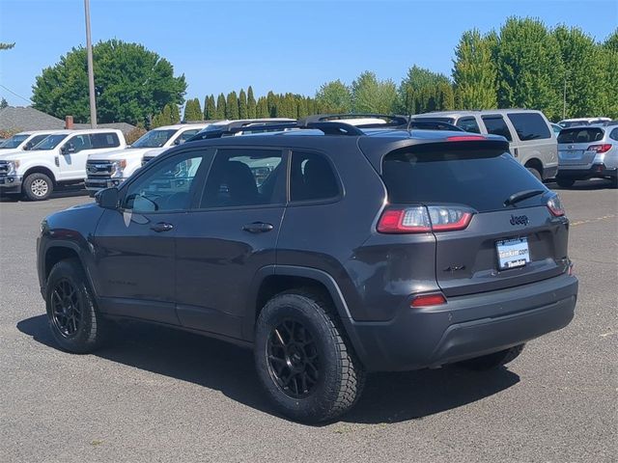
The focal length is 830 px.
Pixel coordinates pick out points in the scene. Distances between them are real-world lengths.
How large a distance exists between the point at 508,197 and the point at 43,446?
3183 millimetres

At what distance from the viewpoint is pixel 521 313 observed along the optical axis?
16.2 feet

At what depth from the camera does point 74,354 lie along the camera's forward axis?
691 centimetres

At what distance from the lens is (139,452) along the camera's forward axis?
472 cm

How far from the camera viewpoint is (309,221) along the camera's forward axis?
200 inches

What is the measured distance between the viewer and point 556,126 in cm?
2828

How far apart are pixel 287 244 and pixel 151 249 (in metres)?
1.41

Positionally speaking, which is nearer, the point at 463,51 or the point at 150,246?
the point at 150,246

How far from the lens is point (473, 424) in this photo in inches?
197

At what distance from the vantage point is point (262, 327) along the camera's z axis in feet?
17.4

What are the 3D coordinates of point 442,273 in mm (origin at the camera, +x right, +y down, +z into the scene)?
(759, 238, 4688)

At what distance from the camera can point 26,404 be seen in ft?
18.4

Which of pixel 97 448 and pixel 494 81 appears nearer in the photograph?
pixel 97 448

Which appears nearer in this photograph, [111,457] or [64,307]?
[111,457]

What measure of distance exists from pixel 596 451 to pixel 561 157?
58.5 ft

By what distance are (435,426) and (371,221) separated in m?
1.33

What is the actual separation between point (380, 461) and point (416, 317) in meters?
0.81

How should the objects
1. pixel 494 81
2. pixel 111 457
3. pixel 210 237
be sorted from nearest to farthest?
1. pixel 111 457
2. pixel 210 237
3. pixel 494 81

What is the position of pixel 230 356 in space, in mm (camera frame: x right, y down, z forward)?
(-644, 1023, 6754)

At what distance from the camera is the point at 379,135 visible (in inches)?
208

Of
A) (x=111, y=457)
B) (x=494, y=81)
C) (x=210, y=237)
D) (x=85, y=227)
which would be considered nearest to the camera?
(x=111, y=457)

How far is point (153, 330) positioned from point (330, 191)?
3.24m

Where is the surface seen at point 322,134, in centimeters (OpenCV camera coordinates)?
(9, -65, 553)
